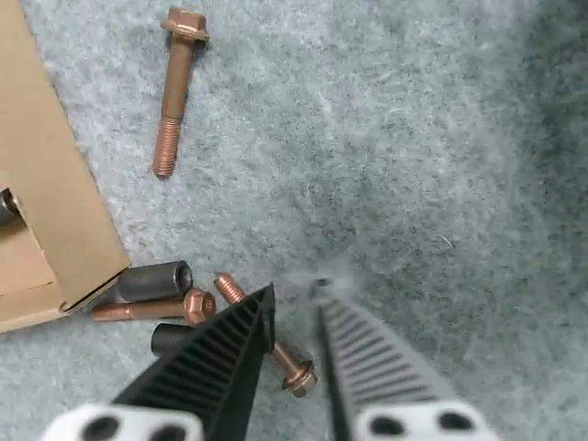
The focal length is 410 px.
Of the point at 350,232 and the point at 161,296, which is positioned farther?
the point at 161,296

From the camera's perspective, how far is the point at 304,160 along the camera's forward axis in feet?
0.621

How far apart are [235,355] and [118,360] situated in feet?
0.621

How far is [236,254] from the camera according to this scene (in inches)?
8.38

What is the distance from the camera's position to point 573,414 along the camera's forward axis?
0.203m

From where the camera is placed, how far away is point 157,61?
0.620 feet

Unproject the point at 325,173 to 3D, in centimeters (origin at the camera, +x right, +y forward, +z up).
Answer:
(1.4, 18.9, 2.2)

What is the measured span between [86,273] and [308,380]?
0.397 feet

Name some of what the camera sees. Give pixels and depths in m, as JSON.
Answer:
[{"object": "cardboard box", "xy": [38, 201], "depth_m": 0.180}, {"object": "dark sleeve", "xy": [154, 280], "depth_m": 0.212}, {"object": "copper bolt", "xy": [293, 370], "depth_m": 0.217}]

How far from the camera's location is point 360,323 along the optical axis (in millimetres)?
100

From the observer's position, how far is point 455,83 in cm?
16.7

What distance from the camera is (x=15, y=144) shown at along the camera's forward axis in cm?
17.6

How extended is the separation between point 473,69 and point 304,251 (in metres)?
0.107

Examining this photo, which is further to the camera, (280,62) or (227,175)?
(227,175)

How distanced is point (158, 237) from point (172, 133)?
0.192 feet

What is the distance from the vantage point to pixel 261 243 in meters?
0.208

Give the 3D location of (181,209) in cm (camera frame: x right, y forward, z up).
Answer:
(-5.7, 21.2, 0.5)

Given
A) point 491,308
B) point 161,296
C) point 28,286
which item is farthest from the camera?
point 28,286
